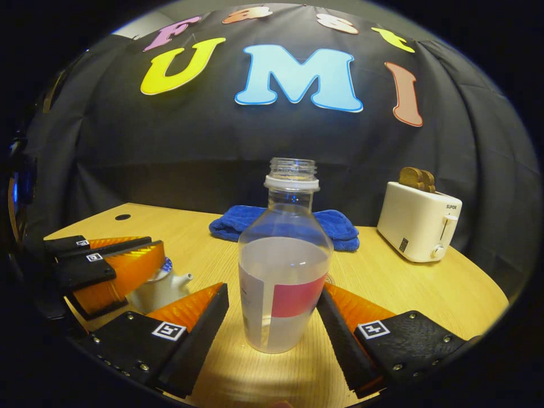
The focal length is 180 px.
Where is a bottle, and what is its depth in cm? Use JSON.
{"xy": [285, 244], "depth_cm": 8.4}
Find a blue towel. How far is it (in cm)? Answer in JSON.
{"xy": [227, 227], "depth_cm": 37.5}
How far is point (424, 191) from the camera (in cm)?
27.8
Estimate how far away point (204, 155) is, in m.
0.452
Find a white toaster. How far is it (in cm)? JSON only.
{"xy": [419, 214], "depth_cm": 25.5}
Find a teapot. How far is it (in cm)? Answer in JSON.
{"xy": [162, 289], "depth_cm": 14.1}
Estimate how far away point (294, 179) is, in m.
0.084
